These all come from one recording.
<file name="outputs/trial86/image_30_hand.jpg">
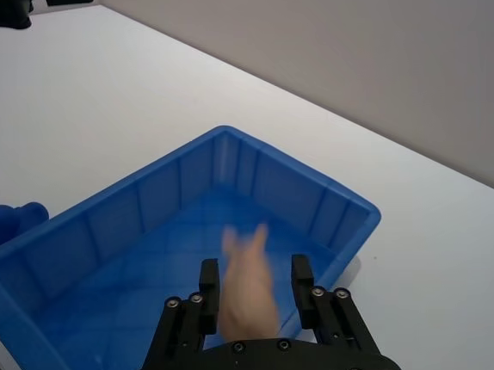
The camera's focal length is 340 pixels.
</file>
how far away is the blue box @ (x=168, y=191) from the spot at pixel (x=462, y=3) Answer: about 381 mm
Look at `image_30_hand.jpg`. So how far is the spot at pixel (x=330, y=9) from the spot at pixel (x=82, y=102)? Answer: about 371 mm
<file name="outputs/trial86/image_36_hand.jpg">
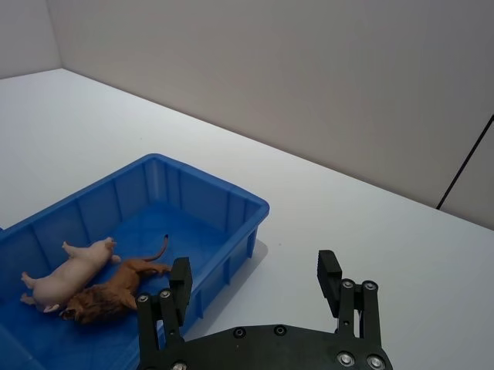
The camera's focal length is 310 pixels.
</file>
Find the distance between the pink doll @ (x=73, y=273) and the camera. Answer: about 283 mm
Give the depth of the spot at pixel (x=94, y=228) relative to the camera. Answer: about 340 mm
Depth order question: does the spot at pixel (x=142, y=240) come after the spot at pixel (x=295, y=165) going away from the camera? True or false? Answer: false
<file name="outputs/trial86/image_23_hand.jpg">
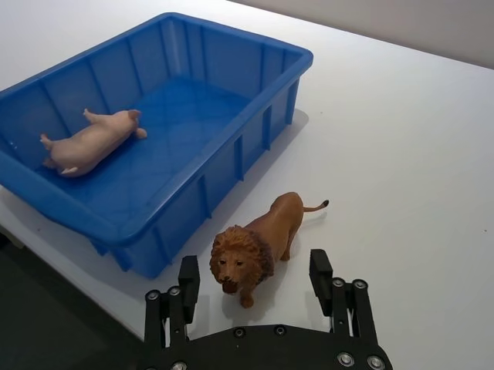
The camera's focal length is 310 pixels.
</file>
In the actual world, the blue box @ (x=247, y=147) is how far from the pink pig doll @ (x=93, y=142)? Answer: about 128 mm
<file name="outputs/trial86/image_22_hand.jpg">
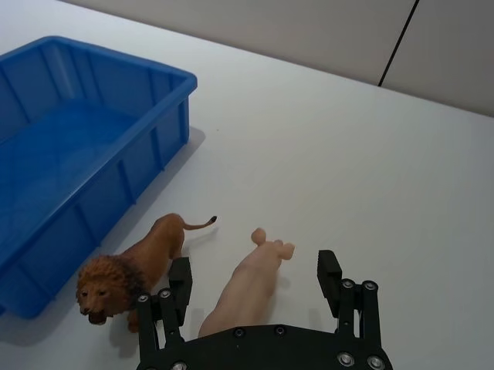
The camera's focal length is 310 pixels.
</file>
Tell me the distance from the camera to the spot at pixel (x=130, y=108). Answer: about 342 mm
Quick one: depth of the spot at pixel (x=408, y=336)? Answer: about 212 mm
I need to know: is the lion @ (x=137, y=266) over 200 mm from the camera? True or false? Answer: false
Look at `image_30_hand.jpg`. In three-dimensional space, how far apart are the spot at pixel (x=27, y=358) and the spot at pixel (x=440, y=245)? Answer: about 364 mm
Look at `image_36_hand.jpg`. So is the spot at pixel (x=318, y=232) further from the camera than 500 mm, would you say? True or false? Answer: false
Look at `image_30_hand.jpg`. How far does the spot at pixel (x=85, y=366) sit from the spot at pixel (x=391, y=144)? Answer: about 444 mm
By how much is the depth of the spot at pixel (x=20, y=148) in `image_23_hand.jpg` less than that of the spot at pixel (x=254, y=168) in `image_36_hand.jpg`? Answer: 275 mm
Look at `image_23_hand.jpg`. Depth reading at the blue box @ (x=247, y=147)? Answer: about 248 mm
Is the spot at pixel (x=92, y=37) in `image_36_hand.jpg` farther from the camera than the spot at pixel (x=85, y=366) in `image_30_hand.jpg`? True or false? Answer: true
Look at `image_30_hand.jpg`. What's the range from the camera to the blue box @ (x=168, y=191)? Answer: about 310 mm
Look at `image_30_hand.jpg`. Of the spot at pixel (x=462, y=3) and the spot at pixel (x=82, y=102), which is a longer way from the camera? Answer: the spot at pixel (x=82, y=102)
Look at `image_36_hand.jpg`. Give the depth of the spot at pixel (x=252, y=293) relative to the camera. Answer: about 322 mm
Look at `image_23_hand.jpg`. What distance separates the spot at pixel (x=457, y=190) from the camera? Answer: about 263 mm
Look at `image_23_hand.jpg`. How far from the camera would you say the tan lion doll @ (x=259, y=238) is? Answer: about 161 mm
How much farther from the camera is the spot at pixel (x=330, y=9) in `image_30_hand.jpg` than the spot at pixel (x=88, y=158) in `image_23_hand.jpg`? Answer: 224 mm
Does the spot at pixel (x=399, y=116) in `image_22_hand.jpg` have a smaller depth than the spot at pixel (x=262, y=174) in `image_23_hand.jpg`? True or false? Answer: false
